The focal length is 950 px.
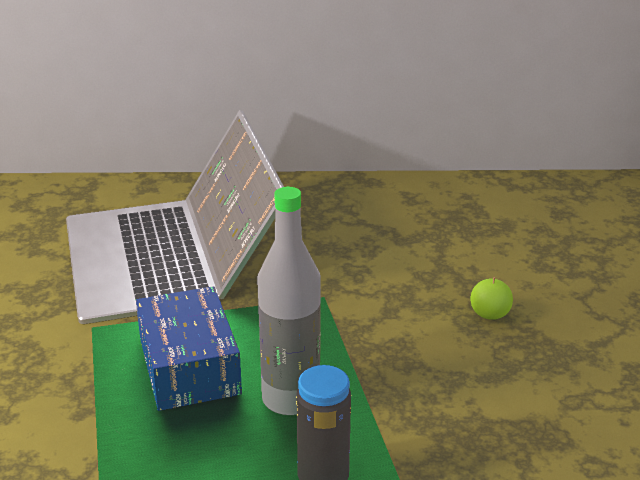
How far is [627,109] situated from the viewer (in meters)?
1.738

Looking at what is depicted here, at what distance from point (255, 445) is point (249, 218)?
385 millimetres

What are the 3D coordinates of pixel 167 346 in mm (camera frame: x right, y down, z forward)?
(-195, 136, 1220)

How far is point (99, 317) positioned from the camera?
54.25 inches

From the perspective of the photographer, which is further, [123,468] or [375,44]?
[375,44]

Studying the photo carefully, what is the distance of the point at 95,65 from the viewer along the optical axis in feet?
5.496

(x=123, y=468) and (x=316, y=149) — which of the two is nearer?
(x=123, y=468)

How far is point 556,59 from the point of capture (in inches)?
66.36

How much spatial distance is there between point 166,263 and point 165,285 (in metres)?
0.062

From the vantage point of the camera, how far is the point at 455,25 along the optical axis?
1.650 meters

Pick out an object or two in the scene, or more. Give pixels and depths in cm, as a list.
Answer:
- jar (323, 424): 104.1 cm
- bottle (287, 308): 112.8 cm

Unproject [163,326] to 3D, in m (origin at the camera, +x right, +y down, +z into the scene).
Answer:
(-0.206, 0.114, 1.257)

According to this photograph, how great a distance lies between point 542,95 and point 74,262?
870mm

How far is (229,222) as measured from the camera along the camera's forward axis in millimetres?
1481

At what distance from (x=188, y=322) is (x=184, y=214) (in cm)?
39.6

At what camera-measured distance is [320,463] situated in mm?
1072

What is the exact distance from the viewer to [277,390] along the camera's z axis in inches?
47.16
